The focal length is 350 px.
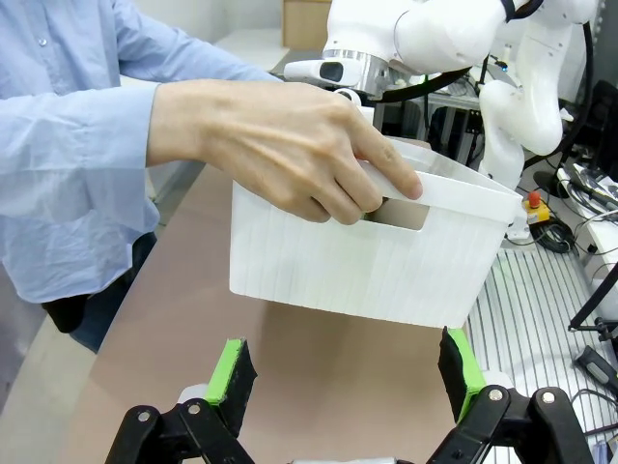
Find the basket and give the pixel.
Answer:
[367, 266]

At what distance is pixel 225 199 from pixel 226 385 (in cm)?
69.6

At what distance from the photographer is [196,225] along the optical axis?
2.322 feet

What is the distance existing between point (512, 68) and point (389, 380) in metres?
2.795

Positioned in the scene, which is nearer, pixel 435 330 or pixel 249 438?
pixel 249 438

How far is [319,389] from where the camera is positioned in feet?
1.529

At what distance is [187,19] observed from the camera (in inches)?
84.92

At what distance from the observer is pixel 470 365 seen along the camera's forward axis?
107mm

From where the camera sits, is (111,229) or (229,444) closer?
(229,444)

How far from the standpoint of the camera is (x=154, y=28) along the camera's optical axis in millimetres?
478

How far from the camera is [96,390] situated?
43.3 centimetres

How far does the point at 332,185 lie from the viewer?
0.213 m

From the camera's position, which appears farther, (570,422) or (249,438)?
(249,438)

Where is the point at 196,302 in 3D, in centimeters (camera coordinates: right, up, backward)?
(-19.4, -10.7, -56.9)

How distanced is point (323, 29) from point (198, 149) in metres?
2.102

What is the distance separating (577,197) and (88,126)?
1.216 m

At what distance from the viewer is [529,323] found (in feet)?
2.272

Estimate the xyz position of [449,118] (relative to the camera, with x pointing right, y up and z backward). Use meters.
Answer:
(0.892, 0.773, -2.049)
